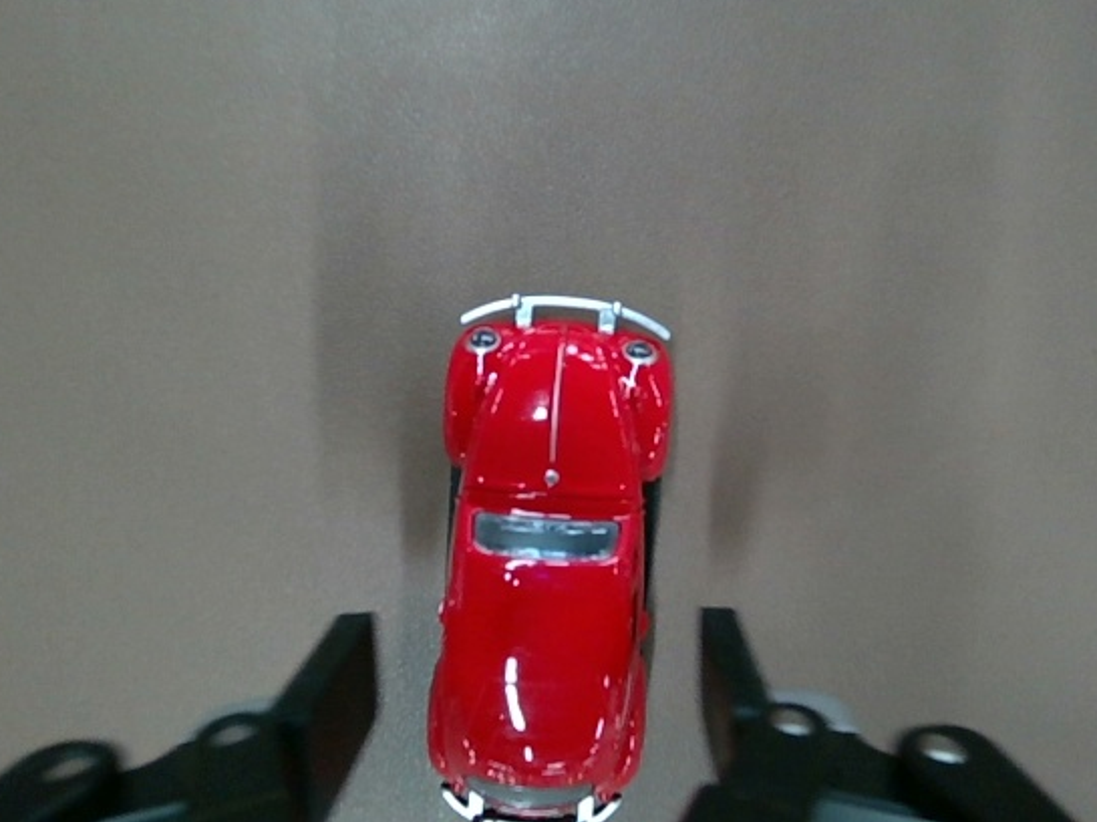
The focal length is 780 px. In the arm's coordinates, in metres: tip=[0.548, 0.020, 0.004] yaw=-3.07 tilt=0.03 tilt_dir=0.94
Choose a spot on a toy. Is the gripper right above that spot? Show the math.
Toy: at (544, 563)
Spot straight below the gripper: (539, 644)
Offset right in the image ≈ 0.004 m
Offset up in the image ≈ 0.029 m
Image right, in the arm's axes = (cos(yaw), sin(yaw)) = (cos(-3.07), sin(-3.07)) = (-0.997, -0.072)
Image up, in the arm's axes = (-sin(yaw), cos(yaw)) = (0.072, -0.997)
Move = offset right * image right + offset up * image up = 0.004 * (-0.997, -0.072) + 0.029 * (0.072, -0.997) = (-0.002, -0.029) m
Target = tip + move = (0.548, 0.020) + (-0.002, -0.029) = (0.546, -0.009) m
Length of the move = sqrt((-0.002)^2 + (-0.029)^2) = 0.029 m
Lined up (within 0.02 m)? 0.029 >= 0.02, so no
